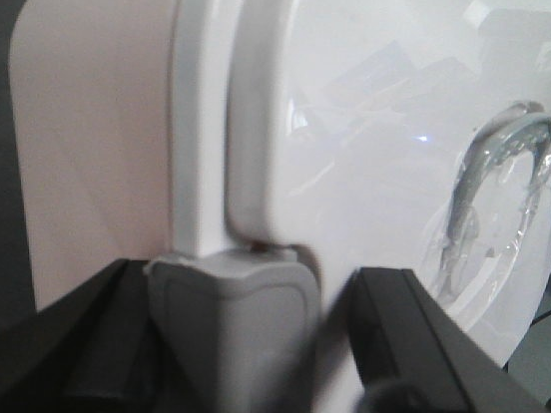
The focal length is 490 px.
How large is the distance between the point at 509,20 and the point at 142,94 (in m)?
0.12

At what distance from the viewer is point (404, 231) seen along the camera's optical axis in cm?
13.5

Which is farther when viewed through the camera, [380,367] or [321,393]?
[321,393]

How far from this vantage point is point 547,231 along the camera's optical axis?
0.973ft

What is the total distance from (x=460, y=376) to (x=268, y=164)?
0.149 ft

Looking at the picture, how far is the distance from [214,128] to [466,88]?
9.0 centimetres

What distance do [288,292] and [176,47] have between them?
0.160ft

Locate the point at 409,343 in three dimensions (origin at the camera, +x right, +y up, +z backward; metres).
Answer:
(0.023, -0.024, -0.087)

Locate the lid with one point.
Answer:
[387, 173]

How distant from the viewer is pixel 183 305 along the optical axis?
89mm

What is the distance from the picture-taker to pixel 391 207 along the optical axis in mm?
126

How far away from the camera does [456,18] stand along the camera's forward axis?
4.90 inches

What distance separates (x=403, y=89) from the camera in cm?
11.4

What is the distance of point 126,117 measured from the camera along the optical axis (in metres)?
0.09

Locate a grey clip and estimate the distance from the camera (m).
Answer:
(232, 342), 0.087 m

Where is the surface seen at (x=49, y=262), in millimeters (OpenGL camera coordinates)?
(-64, -16, -138)

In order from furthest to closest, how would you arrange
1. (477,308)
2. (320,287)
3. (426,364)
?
(477,308) > (320,287) > (426,364)

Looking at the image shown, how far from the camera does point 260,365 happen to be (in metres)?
0.10

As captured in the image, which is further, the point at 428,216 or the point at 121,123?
the point at 428,216
